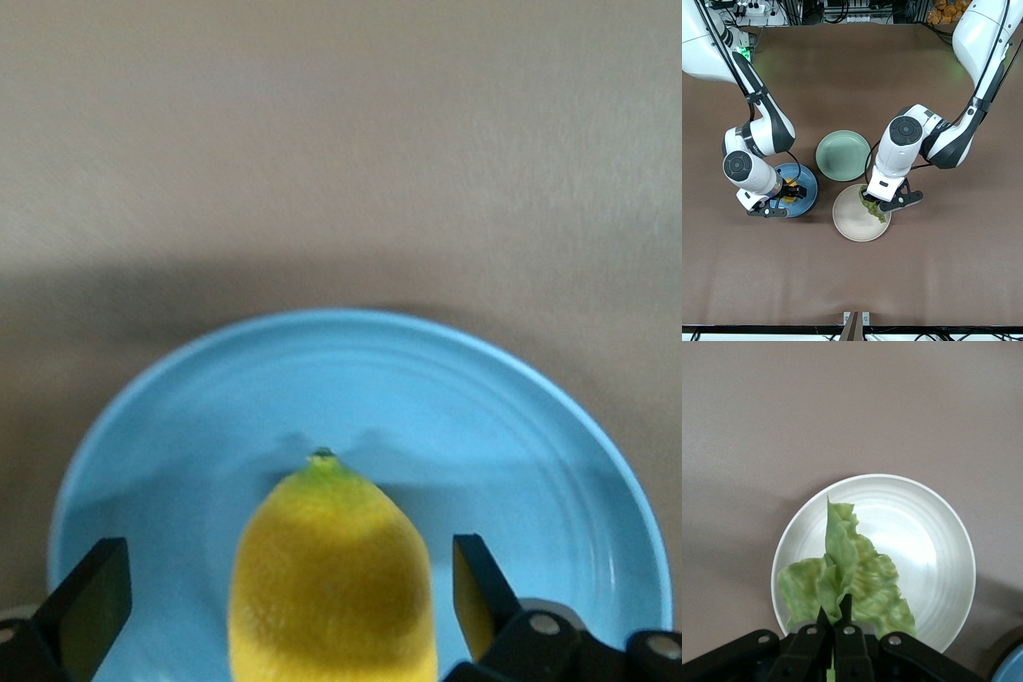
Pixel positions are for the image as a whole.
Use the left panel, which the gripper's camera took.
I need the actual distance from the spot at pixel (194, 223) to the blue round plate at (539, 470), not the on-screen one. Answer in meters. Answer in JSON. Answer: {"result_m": 0.142}
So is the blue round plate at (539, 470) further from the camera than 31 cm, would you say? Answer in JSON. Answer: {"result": false}
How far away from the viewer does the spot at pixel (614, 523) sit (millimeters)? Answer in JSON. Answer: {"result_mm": 174}
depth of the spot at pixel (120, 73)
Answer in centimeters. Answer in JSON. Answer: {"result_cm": 18.2}
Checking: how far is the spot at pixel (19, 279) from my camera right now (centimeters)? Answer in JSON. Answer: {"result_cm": 19.9}
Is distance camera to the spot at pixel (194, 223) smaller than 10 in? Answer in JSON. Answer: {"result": true}
